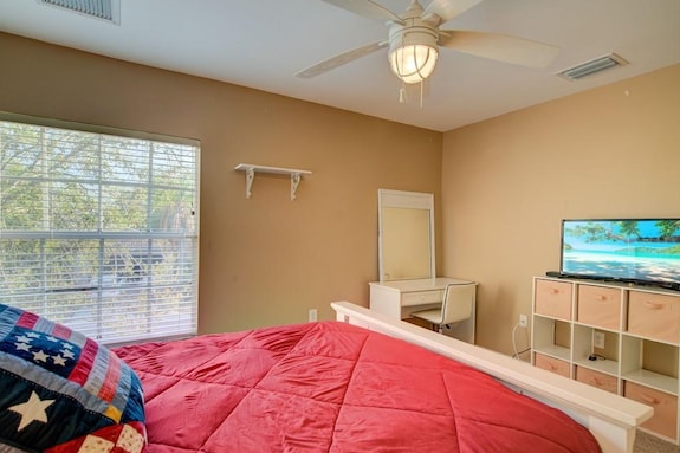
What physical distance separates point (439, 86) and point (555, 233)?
1669mm

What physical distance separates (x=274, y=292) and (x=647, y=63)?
10.8ft

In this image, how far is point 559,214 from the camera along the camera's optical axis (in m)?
3.24

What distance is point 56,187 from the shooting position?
94.2 inches

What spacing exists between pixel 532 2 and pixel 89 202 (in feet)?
9.77

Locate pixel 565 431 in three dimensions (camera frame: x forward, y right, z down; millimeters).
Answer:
(1057, 668, 606)

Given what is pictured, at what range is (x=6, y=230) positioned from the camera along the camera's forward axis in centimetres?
225

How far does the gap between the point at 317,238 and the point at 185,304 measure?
1291 millimetres

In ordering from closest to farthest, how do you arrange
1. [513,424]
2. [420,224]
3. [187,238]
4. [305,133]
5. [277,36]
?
1. [513,424]
2. [277,36]
3. [187,238]
4. [305,133]
5. [420,224]

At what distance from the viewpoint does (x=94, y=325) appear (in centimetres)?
249

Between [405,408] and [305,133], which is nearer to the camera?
[405,408]

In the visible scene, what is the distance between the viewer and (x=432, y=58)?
1676 mm

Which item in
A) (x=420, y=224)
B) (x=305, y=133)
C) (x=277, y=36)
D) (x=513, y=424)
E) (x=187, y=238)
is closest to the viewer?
(x=513, y=424)

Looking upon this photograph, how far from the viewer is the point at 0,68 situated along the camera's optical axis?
2.25 metres

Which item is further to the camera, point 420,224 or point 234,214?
point 420,224

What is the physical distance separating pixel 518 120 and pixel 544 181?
68cm

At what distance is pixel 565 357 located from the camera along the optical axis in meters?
2.87

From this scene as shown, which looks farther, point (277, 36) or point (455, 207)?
point (455, 207)

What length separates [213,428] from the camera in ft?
3.40

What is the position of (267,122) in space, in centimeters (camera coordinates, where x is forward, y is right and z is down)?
(320, -63, -91)

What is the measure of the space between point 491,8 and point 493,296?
8.95 ft

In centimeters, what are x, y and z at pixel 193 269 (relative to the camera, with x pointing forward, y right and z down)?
(286, -116, 34)

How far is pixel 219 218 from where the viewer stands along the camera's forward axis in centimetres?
295
